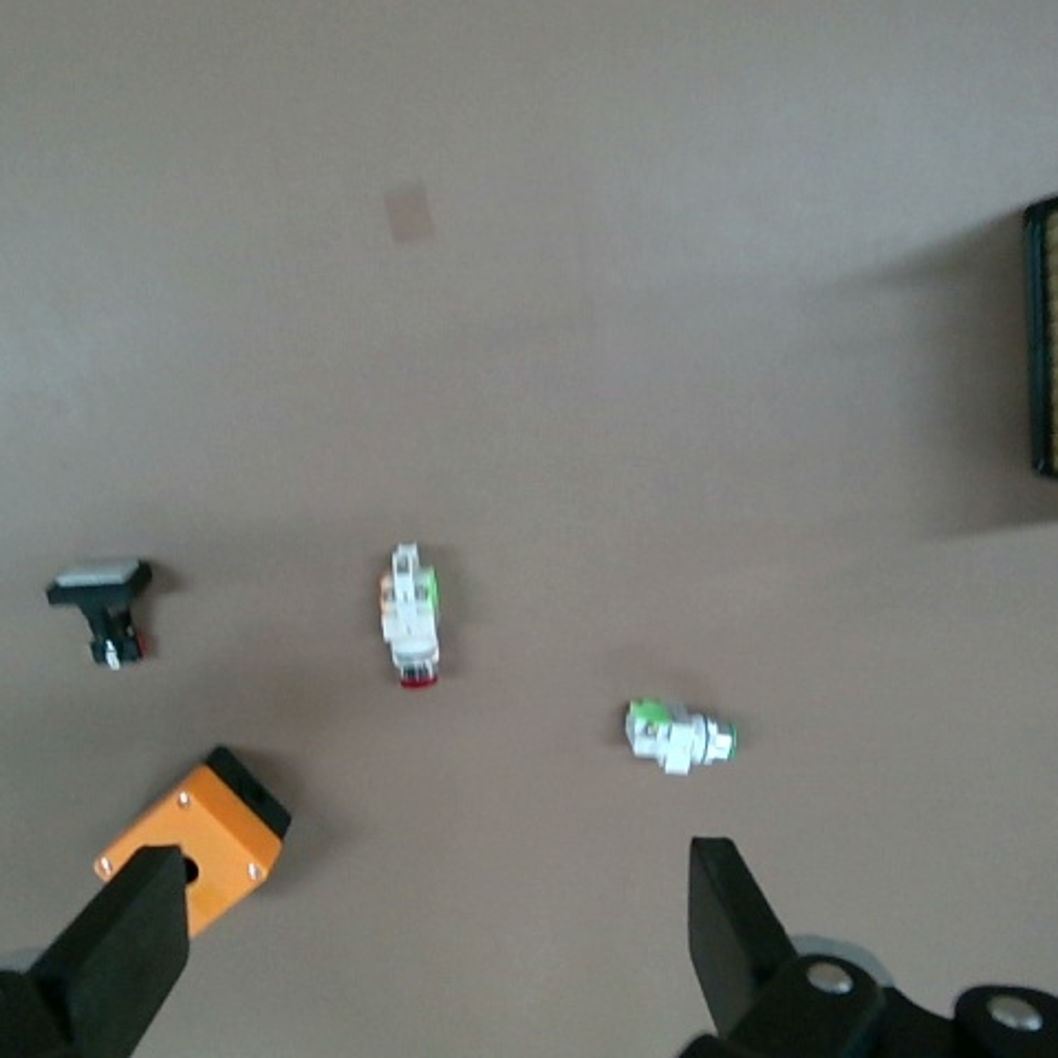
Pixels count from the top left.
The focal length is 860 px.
The white-and-green part without red cap seen at (x=677, y=735) is the destination. Which way should the red button seen at (x=419, y=684) be pushed: left or right?
Right.

With the red button seen at (x=419, y=684) as the goal, is the required motion of the small black button seen at (x=106, y=602) to the left or to the right in the image?
Right.

For the orange box seen at (x=208, y=834) to end up at the white-and-green part without red cap seen at (x=677, y=735), does it shift right or left?
Right.

Is the white-and-green part without red cap seen at (x=677, y=735) narrow enough to grasp if the fingers open to 0.1 m? Reply YES or NO.
YES.

